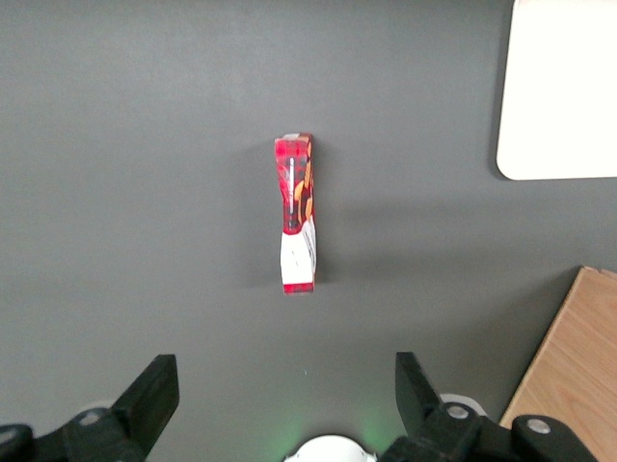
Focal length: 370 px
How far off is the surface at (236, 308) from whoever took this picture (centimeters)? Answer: 64.3 cm
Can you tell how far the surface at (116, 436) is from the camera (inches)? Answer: 3.7 in
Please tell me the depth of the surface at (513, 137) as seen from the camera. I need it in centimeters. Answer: 54.9 cm
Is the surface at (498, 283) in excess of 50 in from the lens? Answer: No
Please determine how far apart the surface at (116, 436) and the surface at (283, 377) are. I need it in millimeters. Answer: 628 mm
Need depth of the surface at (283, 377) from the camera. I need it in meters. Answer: 0.687 m
